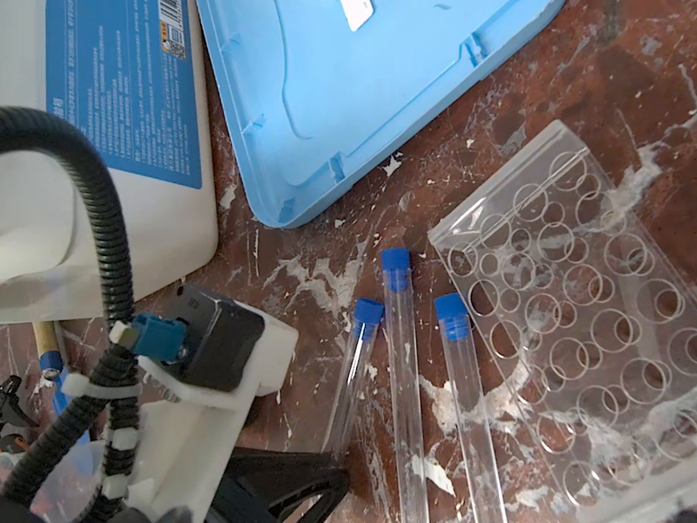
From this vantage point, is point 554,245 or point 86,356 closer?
point 554,245

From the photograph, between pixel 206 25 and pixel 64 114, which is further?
pixel 206 25

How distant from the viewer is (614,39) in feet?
0.691

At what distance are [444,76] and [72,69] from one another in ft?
0.769

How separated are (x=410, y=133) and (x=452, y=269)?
0.239ft

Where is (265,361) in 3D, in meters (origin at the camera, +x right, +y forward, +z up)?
(-0.032, 0.216, -0.038)

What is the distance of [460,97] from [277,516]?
0.678ft

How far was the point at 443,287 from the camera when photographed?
26.4 centimetres

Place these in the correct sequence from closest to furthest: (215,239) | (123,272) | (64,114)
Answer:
(123,272)
(64,114)
(215,239)

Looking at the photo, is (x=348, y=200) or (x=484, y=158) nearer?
(x=484, y=158)

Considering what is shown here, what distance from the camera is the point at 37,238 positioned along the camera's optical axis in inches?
11.92

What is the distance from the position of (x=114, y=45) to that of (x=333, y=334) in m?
0.239

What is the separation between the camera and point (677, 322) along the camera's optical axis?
0.606ft

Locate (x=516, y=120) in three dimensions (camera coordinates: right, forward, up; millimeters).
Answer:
(85, 242, 66)

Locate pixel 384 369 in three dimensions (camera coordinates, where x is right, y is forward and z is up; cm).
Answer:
(2.2, 28.8, -5.7)

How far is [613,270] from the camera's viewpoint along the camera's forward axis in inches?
7.97

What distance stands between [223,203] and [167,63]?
10.5cm

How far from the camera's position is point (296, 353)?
336 mm

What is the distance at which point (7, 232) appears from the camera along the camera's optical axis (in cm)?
29.1

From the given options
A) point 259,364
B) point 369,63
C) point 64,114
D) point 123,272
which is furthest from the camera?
point 64,114

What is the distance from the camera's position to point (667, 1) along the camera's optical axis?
196 millimetres

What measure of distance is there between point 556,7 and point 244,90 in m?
0.240

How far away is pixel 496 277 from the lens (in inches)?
9.53
